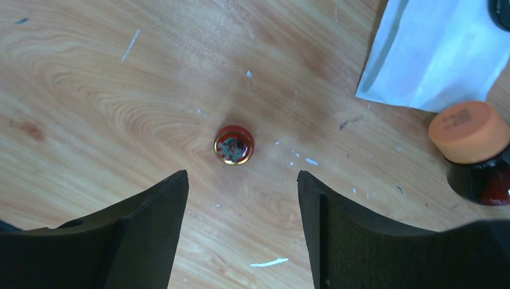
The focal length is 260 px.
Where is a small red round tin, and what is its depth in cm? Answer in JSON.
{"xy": [234, 144], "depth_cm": 16.3}
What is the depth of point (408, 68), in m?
0.133
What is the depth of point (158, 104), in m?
0.165
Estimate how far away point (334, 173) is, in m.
0.175
